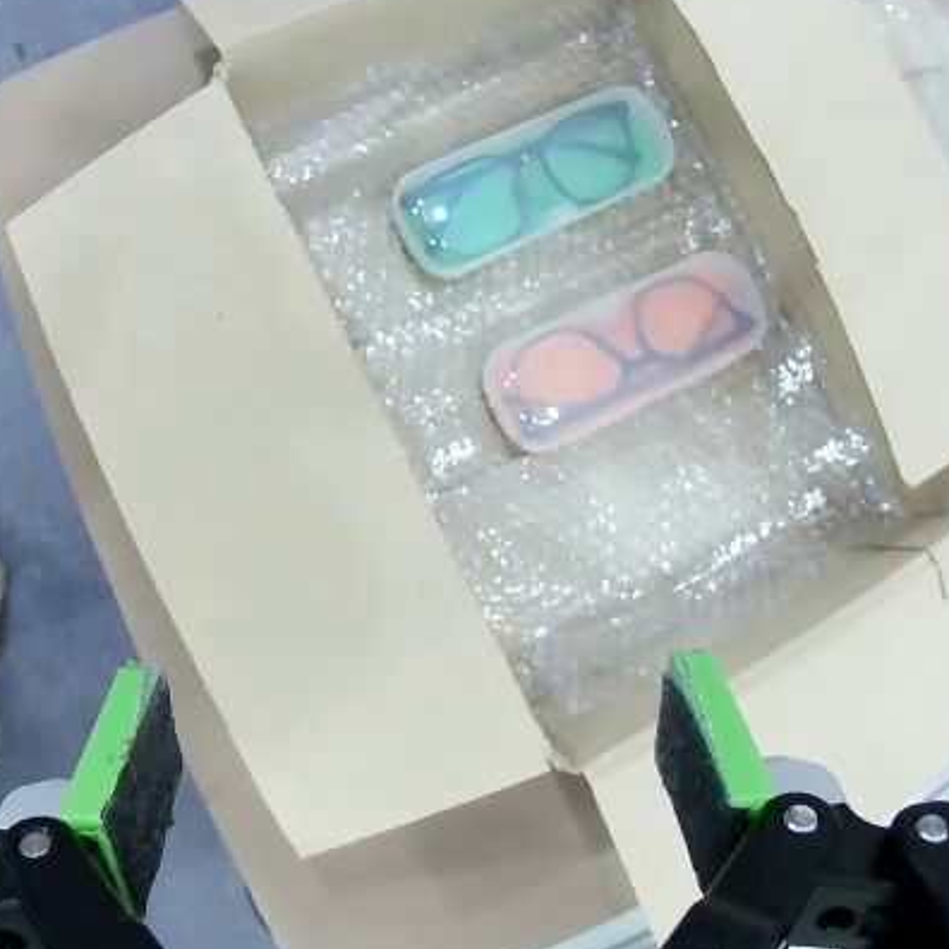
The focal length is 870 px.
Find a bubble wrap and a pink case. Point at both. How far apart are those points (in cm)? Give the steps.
Bubble wrap: pixel (609, 547), depth ≈ 46.3 cm
Pink case: pixel (561, 379), depth ≈ 46.7 cm
Offset across the image ≈ 9.5 cm
Depth offset = 46.7 − 46.3 = 0.4 cm
Straight-line distance = √(offset across the image² + depth offset²) = √(9.5² + 0.4²) = 9.5 cm
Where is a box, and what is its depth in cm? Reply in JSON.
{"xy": [312, 679], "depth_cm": 36.0}
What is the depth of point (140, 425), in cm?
36.4
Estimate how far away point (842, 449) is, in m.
0.457
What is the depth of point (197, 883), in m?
1.233
